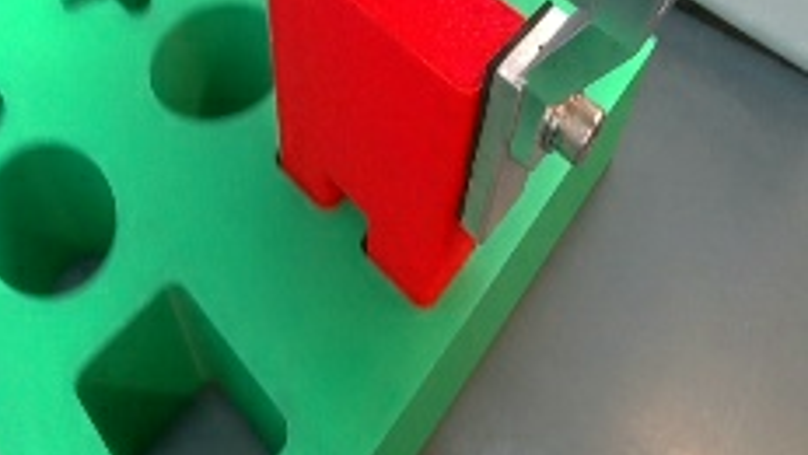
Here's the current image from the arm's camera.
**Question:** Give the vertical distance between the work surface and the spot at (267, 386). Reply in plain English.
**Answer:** The spot at (267, 386) is 4.8 cm above the work surface.

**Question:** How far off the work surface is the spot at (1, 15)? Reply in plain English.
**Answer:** Relative to the work surface, the height of the spot at (1, 15) is 4.8 cm.

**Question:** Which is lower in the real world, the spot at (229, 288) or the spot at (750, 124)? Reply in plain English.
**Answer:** Of the spot at (229, 288) and the spot at (750, 124), the spot at (750, 124) is lower.

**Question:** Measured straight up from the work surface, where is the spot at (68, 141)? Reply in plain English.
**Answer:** Relative to the work surface, the height of the spot at (68, 141) is 4.8 cm.

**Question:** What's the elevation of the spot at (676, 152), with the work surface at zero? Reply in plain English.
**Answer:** The spot at (676, 152) is 0.0 cm above the work surface.

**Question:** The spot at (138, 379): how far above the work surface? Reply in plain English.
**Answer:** Measured up from the work surface, the spot at (138, 379) is at 2.9 cm.

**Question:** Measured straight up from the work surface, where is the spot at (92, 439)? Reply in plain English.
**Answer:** The spot at (92, 439) is 5.0 cm above the work surface.

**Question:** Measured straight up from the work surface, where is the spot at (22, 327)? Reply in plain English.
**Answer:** The spot at (22, 327) is 4.9 cm above the work surface.

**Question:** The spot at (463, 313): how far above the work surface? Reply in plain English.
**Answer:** Measured up from the work surface, the spot at (463, 313) is at 4.8 cm.

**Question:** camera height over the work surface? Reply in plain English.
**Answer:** The camera is 17.9 cm above the work surface.

